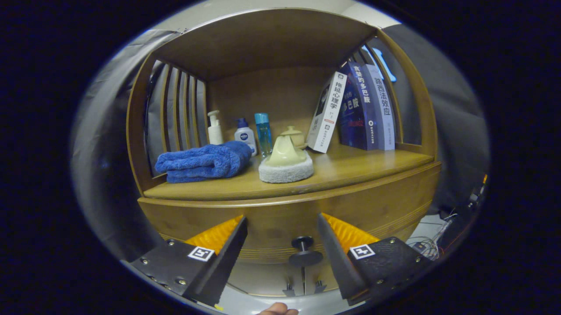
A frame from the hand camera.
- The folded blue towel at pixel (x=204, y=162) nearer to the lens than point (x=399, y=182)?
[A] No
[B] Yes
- A
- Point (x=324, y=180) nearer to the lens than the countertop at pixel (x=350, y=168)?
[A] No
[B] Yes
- B
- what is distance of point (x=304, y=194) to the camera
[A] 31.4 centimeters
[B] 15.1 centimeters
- B
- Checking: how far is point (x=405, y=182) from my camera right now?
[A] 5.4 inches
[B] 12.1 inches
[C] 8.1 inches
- A
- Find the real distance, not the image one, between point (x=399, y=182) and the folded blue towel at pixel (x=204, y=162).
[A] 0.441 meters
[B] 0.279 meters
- B
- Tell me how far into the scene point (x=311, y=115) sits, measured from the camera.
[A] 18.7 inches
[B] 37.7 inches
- A
